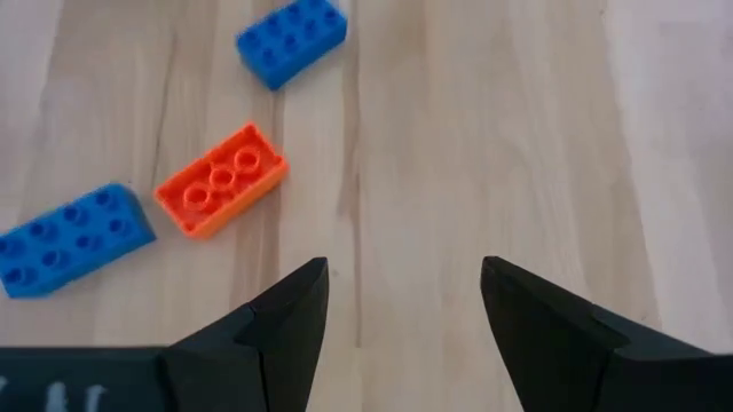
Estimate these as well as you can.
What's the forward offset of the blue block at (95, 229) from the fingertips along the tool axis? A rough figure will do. The blue block at (95, 229): 7 cm.
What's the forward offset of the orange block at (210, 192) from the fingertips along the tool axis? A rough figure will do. The orange block at (210, 192): 9 cm.
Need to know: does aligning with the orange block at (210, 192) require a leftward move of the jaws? yes
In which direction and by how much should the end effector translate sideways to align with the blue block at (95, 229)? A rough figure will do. 15 cm to the left.
